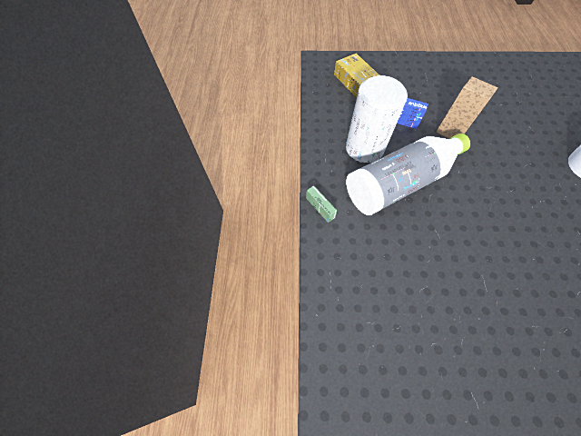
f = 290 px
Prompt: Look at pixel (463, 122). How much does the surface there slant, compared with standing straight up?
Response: 0 deg

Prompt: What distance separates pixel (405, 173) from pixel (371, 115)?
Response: 9.2 centimeters

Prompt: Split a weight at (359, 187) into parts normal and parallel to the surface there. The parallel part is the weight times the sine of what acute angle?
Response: 90 deg

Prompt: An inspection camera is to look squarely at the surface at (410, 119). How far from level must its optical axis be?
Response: 0 deg

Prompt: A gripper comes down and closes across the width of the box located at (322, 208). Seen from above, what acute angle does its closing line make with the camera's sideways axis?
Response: 36 deg

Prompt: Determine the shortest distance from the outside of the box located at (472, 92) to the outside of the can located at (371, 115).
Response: 10.4 centimeters

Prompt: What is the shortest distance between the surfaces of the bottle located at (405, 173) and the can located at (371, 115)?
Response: 1.9 centimeters

